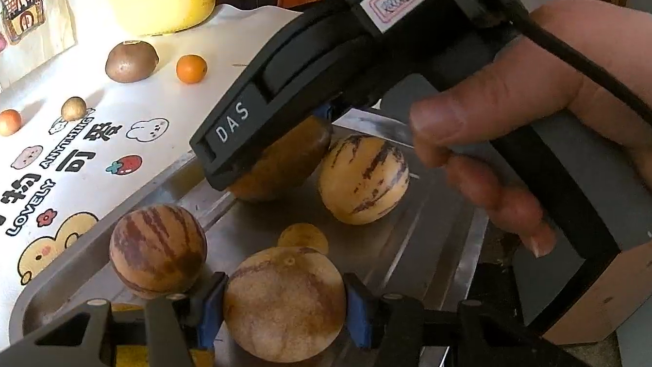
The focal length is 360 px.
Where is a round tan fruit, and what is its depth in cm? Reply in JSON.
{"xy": [300, 235], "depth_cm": 18.9}
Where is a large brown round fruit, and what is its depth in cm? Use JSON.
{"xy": [284, 299], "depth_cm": 12.2}
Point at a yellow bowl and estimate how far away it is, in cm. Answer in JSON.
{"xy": [171, 5], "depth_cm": 46.9}
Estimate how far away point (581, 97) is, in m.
0.077
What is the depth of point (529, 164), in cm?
10.5
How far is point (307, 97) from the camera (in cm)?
11.1
